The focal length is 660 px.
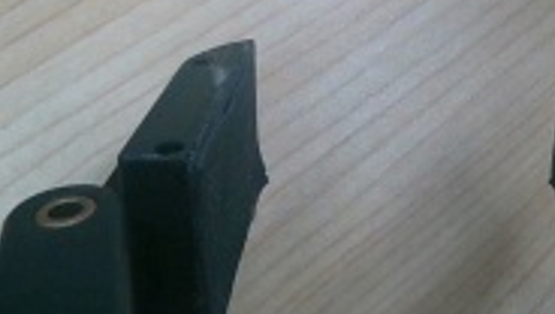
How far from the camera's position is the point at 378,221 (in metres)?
0.120

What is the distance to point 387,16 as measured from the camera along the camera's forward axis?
0.139 metres

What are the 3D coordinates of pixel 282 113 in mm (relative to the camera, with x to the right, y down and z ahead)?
(1, -9, 130)

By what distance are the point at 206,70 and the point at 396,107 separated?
0.051m

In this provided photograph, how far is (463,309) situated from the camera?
0.113 m

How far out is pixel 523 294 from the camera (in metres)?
0.114

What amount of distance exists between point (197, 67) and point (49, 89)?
52mm

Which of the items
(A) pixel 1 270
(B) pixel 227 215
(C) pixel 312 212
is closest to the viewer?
(A) pixel 1 270

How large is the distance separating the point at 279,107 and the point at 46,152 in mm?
44

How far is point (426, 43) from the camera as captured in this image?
13.6 centimetres

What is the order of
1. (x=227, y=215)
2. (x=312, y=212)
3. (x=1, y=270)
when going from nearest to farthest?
(x=1, y=270) → (x=227, y=215) → (x=312, y=212)

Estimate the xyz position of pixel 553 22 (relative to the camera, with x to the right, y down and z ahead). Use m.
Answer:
(0.061, -0.030, 0.138)

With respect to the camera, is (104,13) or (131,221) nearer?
(131,221)

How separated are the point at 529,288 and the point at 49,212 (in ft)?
0.268

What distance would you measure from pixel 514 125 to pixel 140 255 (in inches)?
3.23

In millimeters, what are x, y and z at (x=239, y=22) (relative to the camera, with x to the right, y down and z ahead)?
(-8, -29, 139)

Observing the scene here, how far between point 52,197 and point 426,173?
0.072m

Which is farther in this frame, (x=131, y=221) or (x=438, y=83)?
(x=438, y=83)

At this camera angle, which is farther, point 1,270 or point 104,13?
point 104,13

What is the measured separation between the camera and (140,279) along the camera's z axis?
78mm

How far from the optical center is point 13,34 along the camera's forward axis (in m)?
0.138

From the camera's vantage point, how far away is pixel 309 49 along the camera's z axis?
13.5 cm

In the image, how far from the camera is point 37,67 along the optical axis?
0.134 m
